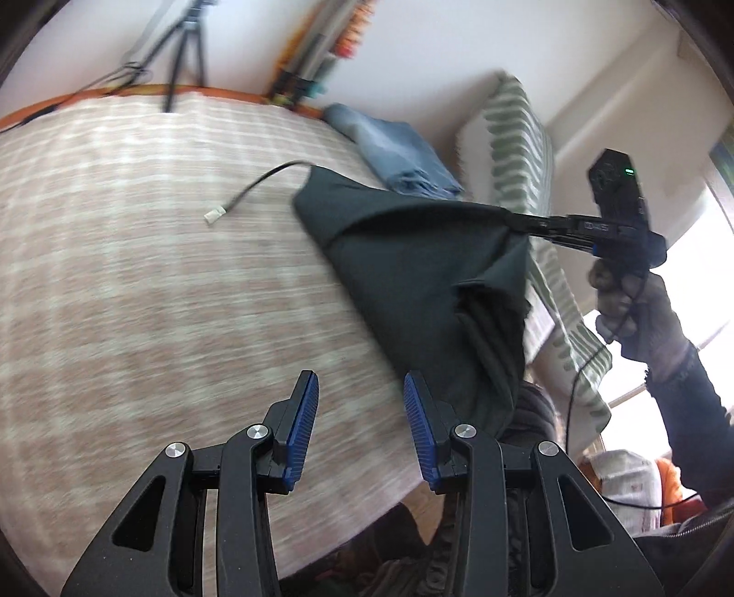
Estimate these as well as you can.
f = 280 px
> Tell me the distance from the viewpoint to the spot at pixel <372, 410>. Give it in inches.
7.9 inches
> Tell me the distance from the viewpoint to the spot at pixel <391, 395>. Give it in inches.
8.5 inches
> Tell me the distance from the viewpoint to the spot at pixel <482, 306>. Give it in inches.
8.1 inches
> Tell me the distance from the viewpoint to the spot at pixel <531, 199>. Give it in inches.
32.7 inches
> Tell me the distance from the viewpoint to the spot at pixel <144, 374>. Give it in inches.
4.9 inches
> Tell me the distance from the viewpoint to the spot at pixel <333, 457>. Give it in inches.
6.5 inches
